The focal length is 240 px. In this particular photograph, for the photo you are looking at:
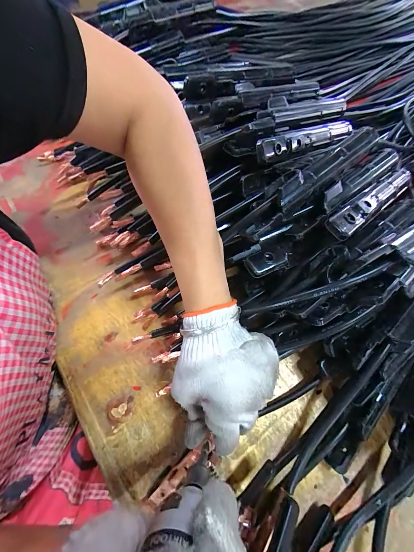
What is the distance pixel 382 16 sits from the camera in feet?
2.079

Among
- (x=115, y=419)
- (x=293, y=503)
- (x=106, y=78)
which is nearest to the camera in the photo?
(x=106, y=78)

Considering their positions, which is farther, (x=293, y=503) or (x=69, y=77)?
(x=293, y=503)

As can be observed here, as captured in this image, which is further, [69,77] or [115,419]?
[115,419]

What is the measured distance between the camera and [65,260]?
13.73 inches

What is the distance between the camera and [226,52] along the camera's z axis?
433 millimetres

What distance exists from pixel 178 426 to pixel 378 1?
1139mm

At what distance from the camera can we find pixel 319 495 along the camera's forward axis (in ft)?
0.832

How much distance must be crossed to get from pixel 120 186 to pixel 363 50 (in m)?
0.661

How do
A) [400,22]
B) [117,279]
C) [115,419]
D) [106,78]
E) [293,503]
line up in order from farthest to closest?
[400,22] → [117,279] → [115,419] → [293,503] → [106,78]

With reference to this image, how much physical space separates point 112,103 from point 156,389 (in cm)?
28.1

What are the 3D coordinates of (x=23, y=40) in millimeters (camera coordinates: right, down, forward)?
(-105, -136, 140)

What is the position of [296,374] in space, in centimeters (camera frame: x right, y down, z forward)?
(11.1, 12.1, 30.0)

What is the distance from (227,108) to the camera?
0.965 ft

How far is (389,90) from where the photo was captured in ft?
1.720

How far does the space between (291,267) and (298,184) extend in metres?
0.085

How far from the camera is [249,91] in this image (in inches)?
12.03

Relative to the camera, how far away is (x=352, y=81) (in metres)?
0.526

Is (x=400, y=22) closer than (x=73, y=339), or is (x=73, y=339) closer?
(x=73, y=339)

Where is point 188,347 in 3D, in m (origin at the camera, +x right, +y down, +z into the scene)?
(-0.018, 0.066, 0.226)

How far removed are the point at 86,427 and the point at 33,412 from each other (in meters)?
0.063

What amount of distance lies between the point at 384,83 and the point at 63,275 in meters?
0.751

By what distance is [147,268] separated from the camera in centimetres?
34.7
